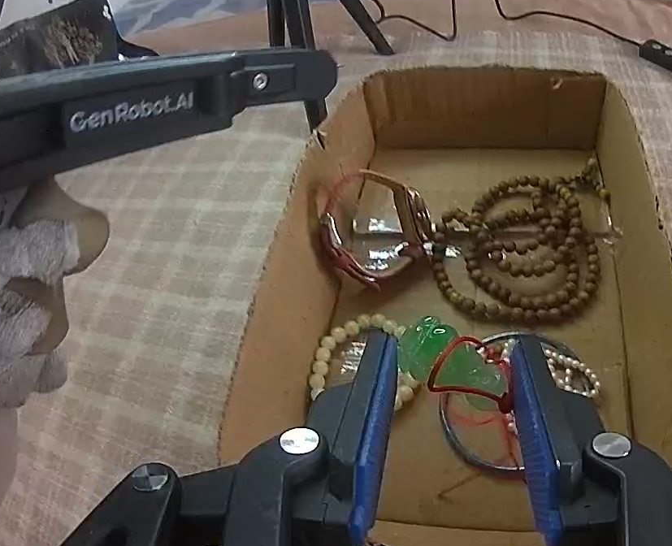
Prompt: Camera-to-pixel (158, 165) range?
Response: 16.3 in.

Prompt: Ranking pixel (205, 198) and pixel (628, 186) by distance from the camera, which comes out farther?
Response: Pixel (205, 198).

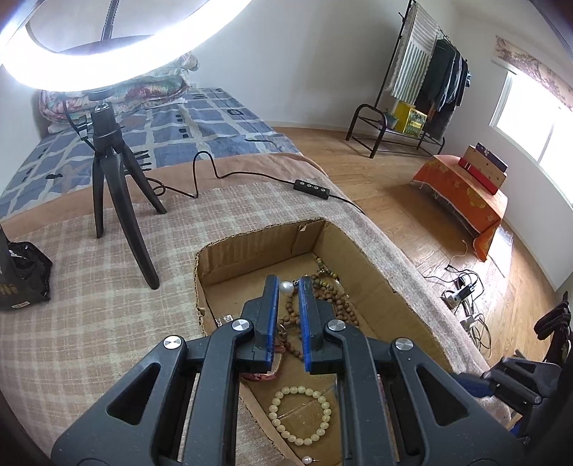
Prompt: Camera-to-pixel (382, 176) range?
Response: 54.9 in.

Prompt: Ranking pixel (248, 78) and pixel (284, 220) by distance from the camera, which comes out farther?
Response: Pixel (248, 78).

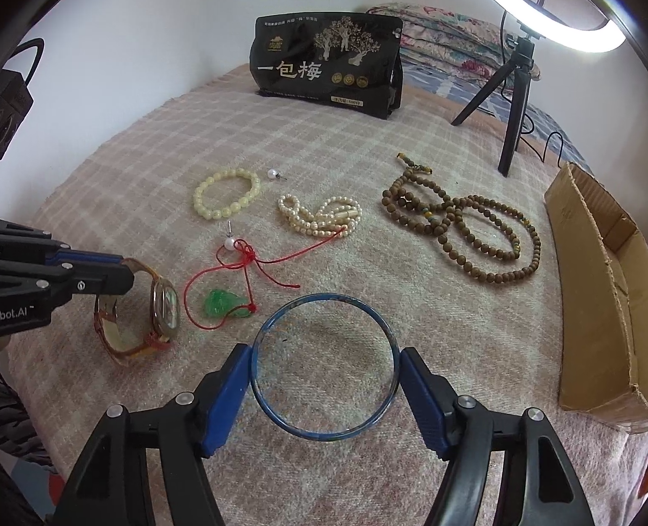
Prompt: Camera-to-pixel (460, 356) range?
Response: 4.8 in.

Prompt: Ranking pixel (495, 385) and pixel (260, 75) by distance from the camera, which comes out farther?
Response: Pixel (260, 75).

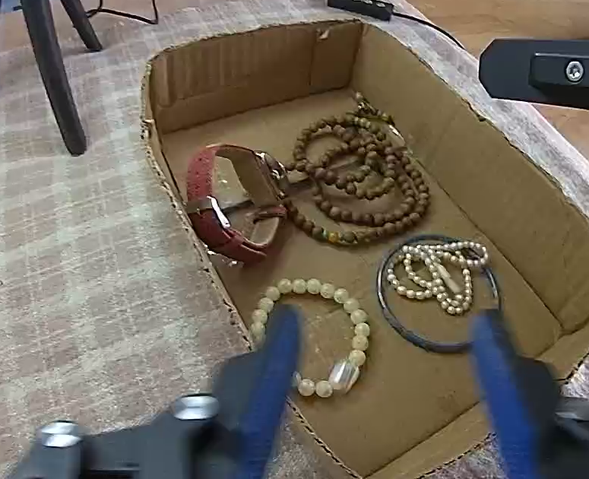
Prompt: Camera-to-pixel (558, 401) range?
Response: 3.0 in.

Prompt: Ranking pixel (410, 363) and pixel (513, 71) by distance from the camera, which comes out farther?
Response: Pixel (410, 363).

